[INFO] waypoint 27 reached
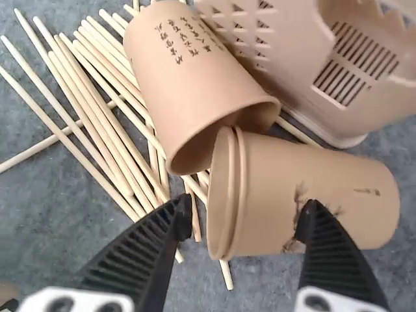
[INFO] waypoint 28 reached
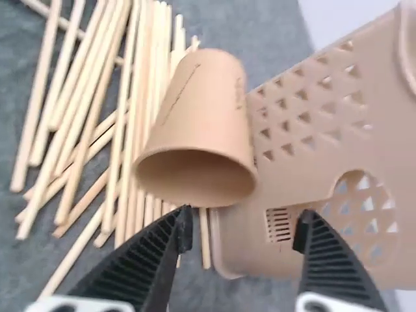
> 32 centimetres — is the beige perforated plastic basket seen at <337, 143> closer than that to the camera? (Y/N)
Y
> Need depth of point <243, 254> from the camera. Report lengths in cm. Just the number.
21.0
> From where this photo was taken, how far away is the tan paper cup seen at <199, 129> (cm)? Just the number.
15.1
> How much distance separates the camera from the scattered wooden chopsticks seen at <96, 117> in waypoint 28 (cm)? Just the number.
18.7
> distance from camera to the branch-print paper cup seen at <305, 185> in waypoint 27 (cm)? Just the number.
13.8
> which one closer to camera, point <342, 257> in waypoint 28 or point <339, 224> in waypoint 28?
point <342, 257> in waypoint 28
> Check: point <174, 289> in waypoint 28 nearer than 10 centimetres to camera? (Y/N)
N
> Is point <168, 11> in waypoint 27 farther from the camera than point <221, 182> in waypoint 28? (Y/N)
N
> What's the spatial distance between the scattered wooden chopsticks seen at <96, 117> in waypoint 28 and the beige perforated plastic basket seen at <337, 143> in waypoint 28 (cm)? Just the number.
14.5
